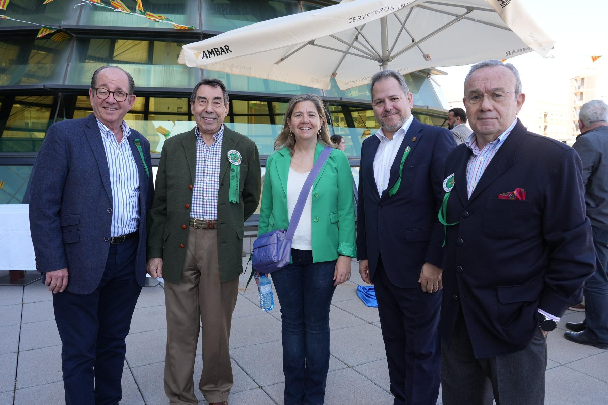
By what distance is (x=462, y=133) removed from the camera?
6.33 metres

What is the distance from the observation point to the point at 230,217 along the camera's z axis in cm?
299

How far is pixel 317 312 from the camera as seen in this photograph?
9.82 ft

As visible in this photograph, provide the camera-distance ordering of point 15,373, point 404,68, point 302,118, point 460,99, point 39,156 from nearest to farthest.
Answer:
point 39,156, point 302,118, point 15,373, point 404,68, point 460,99

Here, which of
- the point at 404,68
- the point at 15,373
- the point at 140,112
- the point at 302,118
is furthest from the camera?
the point at 140,112

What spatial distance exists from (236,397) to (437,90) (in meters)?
9.44

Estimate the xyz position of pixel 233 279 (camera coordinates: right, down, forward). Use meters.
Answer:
(-0.50, 0.54, 3.07)

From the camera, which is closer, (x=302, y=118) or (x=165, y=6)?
(x=302, y=118)

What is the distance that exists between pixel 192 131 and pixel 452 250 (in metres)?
1.92

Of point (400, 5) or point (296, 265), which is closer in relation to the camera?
point (296, 265)

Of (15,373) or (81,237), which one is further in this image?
(15,373)

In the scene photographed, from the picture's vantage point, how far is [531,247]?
1900 mm

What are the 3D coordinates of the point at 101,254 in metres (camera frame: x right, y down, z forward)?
(-1.21, 0.31, 2.60)

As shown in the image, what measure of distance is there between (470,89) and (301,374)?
85.1 inches

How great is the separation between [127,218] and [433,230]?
1.89 meters

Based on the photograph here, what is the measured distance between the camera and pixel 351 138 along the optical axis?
906cm

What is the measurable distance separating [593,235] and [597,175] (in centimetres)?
60

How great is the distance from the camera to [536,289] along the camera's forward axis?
1.89 meters

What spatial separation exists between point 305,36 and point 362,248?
218cm

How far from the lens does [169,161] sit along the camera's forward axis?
299cm

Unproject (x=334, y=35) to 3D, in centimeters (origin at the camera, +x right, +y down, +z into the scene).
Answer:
(39, -215, 558)

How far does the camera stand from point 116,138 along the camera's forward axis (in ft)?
9.15

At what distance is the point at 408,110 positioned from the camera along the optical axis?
108 inches
